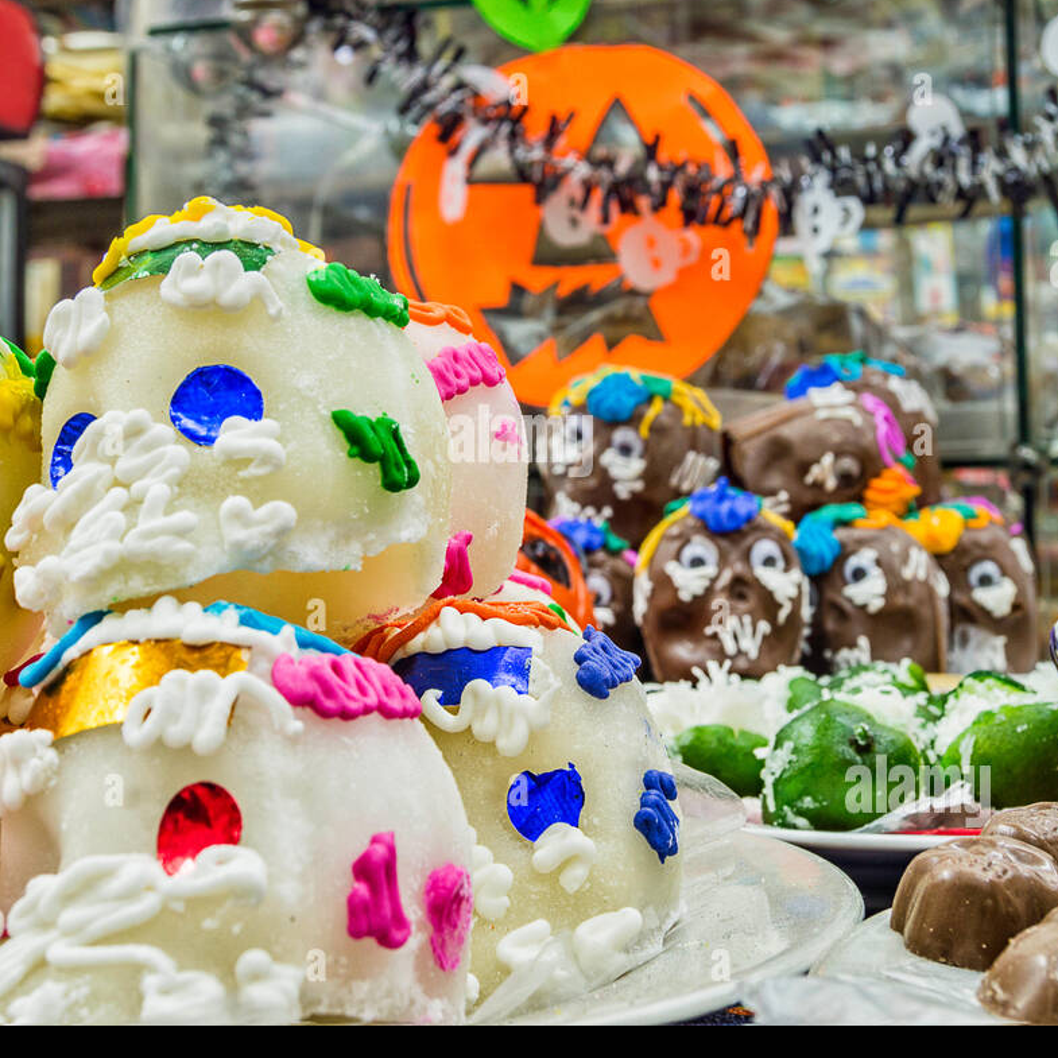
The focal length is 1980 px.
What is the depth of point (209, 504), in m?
0.343
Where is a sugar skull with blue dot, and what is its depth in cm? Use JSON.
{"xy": [233, 433], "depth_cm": 34.4}
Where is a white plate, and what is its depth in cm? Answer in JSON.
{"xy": [725, 936], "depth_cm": 39.2}
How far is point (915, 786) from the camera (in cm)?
50.6
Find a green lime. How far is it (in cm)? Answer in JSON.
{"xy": [1030, 755], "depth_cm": 50.9}
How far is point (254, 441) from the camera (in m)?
0.343
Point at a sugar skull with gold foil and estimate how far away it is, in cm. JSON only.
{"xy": [221, 833], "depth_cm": 31.9}
